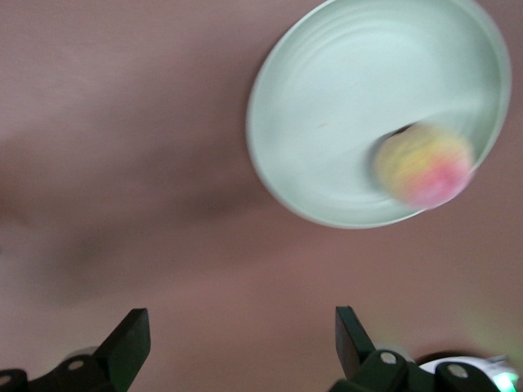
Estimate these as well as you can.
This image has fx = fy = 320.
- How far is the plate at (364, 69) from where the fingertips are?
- About 23.3 centimetres
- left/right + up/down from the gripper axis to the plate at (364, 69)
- Right 10.2 centimetres, up 16.0 centimetres
